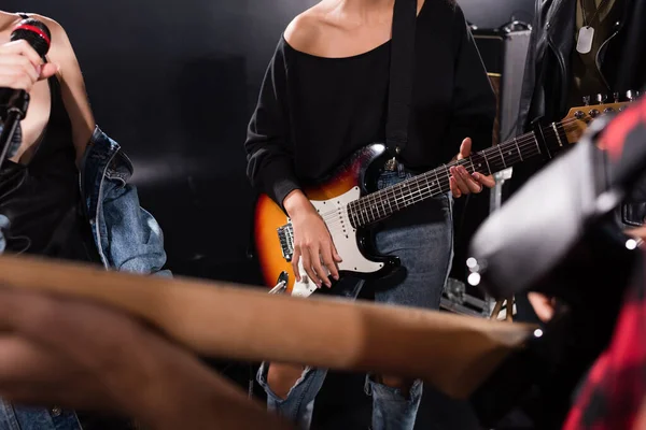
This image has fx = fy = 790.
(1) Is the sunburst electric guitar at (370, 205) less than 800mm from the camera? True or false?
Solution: False.
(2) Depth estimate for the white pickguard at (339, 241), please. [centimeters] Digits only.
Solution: 175.9
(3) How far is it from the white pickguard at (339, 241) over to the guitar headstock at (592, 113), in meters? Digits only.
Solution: 0.591
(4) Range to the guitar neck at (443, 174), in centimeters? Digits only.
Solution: 165.4
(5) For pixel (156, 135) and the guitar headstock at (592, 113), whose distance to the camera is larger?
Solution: pixel (156, 135)
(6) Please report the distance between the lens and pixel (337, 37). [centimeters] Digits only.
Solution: 170.9
